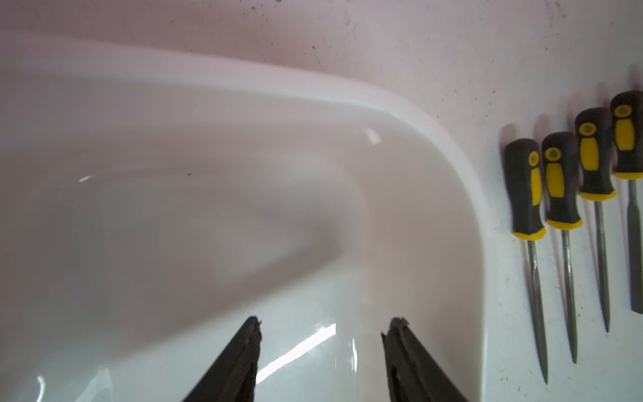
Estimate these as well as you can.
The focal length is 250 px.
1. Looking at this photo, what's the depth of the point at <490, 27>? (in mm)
150 mm
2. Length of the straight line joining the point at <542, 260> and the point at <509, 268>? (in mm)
33 mm
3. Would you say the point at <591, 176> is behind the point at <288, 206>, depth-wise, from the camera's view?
yes
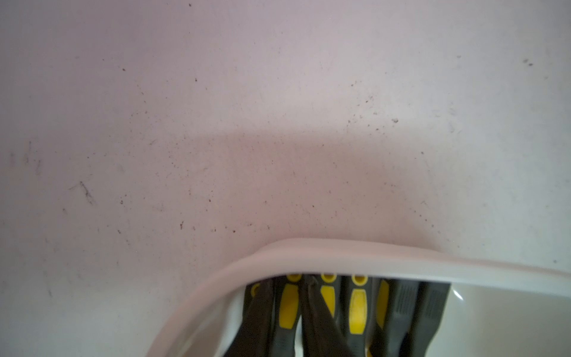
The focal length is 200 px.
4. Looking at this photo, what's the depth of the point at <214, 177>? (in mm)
124 mm
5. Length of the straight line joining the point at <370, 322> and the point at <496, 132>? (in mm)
130 mm
